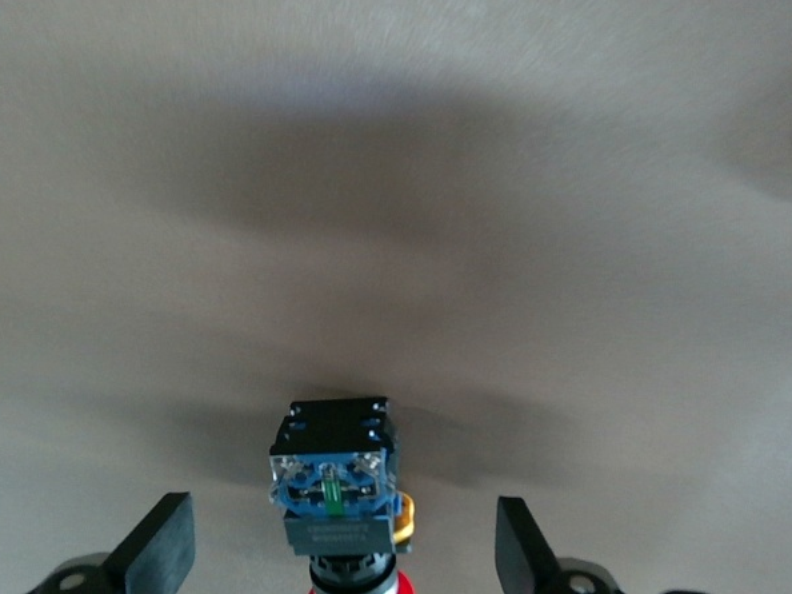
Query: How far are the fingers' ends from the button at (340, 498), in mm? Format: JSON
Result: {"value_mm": 19}
